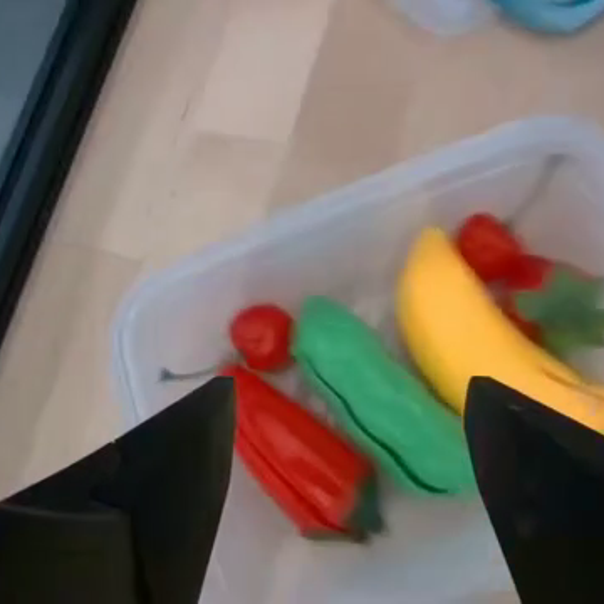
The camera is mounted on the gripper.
Suppose the gripper slides to the right. Is it moving toward the red pepper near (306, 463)? Reply YES or NO. -> NO
Is the yellow banana to the left or right of the gripper in the image? -> Right
What vertical direction in the picture is the yellow banana from the red pepper, up or down? -> Up
